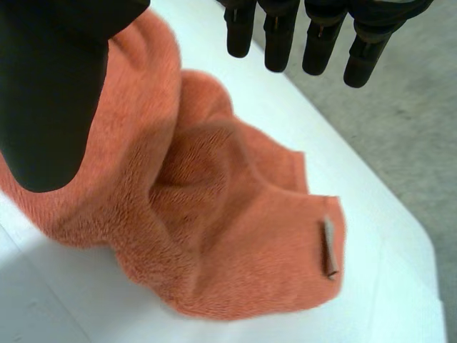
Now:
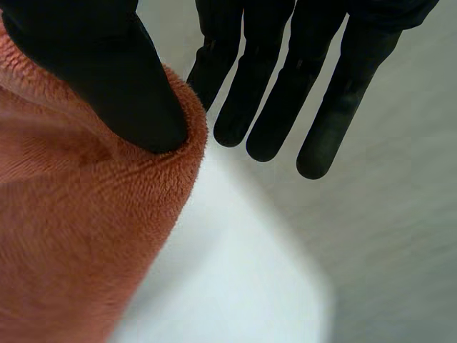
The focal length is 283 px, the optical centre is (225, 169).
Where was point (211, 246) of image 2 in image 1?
[318, 177]
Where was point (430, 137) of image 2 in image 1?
out of view
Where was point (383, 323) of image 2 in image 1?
out of view
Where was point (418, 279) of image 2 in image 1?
out of view
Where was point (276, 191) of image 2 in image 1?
[377, 117]
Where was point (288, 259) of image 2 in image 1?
[390, 193]
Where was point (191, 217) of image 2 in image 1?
[292, 148]
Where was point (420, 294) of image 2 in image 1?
out of view
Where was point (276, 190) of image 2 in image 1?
[377, 116]
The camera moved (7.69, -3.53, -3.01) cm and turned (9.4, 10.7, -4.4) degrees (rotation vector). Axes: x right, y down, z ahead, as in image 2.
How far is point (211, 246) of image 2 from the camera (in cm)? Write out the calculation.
Match in image 1: (318, 177)
Lens distortion: small
Corrected for the turn = (318, 177) rotated by (-9.4, -10.7, 4.4) degrees = (261, 228)
Disparity in x = 261 − 211 = 50 px
Pixels from centre = 261 − 225 = 36 px
Depth = (focal length × move right − pixels from centre × move ahead) ÷ disparity = (283 × 7.69 − 36 × (-3.01)) ÷ 50 = (2176.27 − (-108.36)) ÷ 50 = 2284.63 ÷ 50 = 45.7 cm
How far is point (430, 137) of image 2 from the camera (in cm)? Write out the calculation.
Match in image 1: out of view, so can't triangulate
Depth ≈ 48.7 cm
